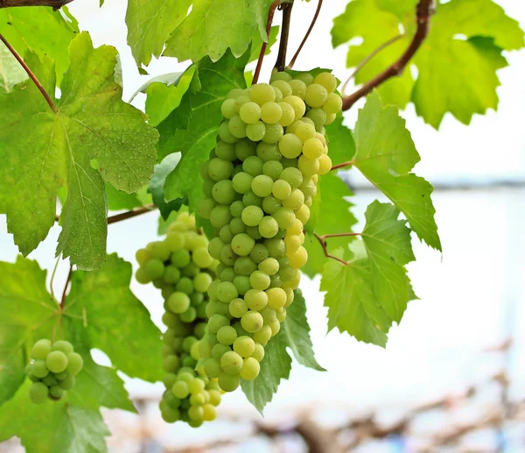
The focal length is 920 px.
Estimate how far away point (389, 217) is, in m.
0.820
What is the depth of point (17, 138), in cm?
69.3
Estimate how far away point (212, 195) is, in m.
0.651
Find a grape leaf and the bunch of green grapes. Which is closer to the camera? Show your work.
Grape leaf: at (198, 123), depth ≈ 71.5 cm
Bunch of green grapes: at (261, 212), depth ≈ 61.9 cm
Compare the depths: 61.9 < 71.5
Answer: bunch of green grapes
